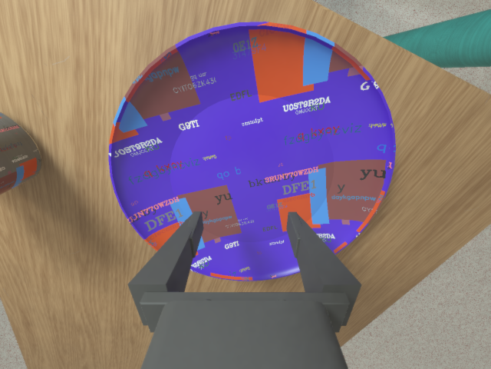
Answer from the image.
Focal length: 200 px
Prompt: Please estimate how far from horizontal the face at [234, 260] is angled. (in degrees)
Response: 24

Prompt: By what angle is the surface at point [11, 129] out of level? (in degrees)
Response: 90

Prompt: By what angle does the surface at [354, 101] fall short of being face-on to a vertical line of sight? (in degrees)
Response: 28

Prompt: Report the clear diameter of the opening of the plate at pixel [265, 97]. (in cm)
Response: 25.8

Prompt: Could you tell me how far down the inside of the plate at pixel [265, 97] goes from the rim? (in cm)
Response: 2.3

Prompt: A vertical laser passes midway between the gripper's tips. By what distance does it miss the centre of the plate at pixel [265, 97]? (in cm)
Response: 1.1

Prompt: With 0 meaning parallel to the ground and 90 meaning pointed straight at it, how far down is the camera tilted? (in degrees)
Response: 61

